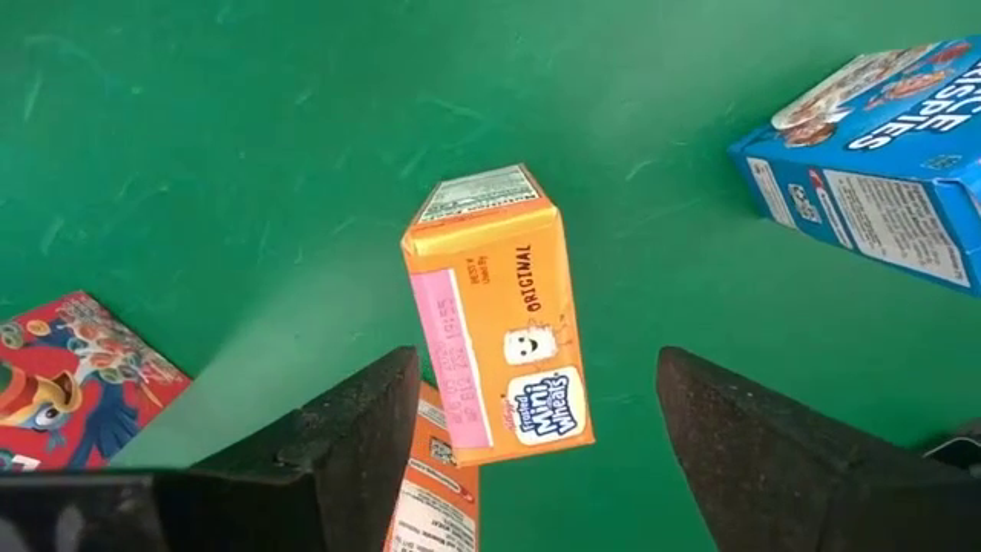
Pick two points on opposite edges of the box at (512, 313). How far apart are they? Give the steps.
Physical size ≈ 4.1 cm
Endpoints: (424, 333), (573, 300)
Size in the image = √((573 − 424)² + (333 − 300)²) = 153 px
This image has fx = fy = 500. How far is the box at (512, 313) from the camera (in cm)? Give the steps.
Distance from the camera = focal length × physical size ÷ size in the image = 500 × 4.1 ÷ 153 = 13.4 cm
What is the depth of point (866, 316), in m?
0.270
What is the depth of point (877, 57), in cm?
20.9
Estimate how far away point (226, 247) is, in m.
0.249
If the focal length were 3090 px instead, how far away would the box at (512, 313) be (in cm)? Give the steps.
Distance from the camera = focal length × physical size ÷ size in the image = 3090 × 4.1 ÷ 153 = 82.8 cm
